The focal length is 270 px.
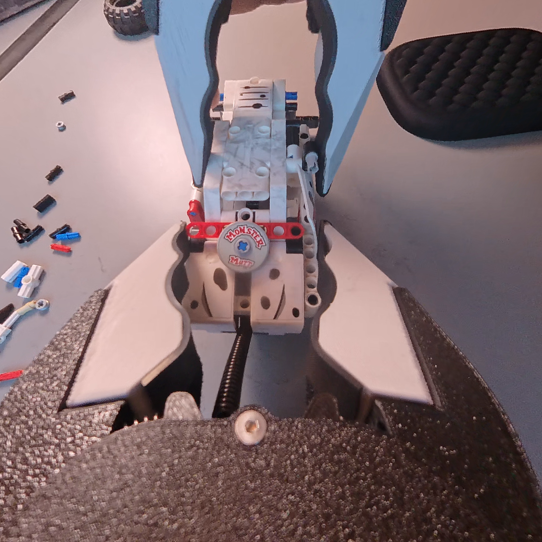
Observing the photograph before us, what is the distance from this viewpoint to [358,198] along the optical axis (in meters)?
0.23

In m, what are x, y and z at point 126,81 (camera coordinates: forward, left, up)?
(0.279, 0.159, 0.208)

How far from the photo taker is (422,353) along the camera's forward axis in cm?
7.4

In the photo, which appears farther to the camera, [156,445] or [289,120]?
[289,120]

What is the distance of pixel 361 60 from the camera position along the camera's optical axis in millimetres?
108

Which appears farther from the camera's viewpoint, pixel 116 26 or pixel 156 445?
pixel 116 26

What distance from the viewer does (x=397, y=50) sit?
0.27m

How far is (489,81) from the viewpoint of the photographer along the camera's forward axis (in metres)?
0.25

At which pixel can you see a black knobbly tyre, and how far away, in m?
(124, 11), 0.284 m

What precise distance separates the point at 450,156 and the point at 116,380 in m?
0.29

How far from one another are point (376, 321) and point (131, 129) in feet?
0.94

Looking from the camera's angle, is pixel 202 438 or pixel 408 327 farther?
pixel 408 327

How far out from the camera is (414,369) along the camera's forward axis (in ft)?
0.23

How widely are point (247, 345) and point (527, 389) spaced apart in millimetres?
182

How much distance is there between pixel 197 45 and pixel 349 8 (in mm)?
60

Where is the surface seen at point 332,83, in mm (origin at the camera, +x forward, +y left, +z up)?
(112, -26, 80)

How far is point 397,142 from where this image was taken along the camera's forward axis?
0.25 meters

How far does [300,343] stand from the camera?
0.619ft
